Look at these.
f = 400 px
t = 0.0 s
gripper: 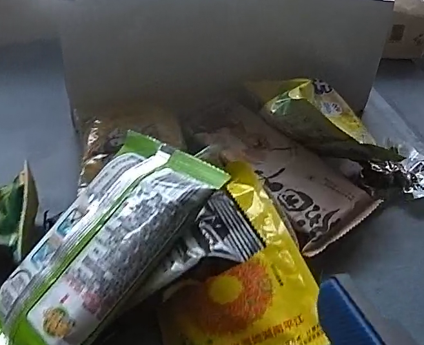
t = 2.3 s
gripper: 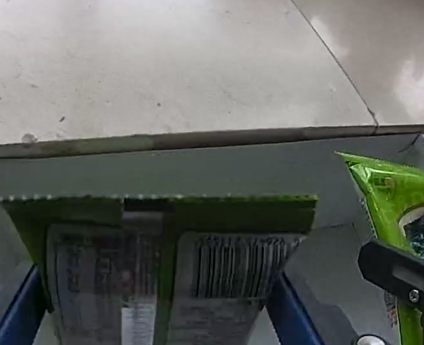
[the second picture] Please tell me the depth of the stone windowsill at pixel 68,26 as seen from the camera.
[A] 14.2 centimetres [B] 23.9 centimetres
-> [B] 23.9 centimetres
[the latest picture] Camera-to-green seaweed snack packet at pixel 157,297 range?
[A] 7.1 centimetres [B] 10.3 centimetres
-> [B] 10.3 centimetres
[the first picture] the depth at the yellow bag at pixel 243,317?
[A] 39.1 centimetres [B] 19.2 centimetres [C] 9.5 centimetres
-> [B] 19.2 centimetres
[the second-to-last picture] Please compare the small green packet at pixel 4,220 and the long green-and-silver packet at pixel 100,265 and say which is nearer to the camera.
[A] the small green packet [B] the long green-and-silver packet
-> [B] the long green-and-silver packet
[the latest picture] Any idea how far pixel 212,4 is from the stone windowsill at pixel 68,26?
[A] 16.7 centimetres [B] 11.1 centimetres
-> [B] 11.1 centimetres
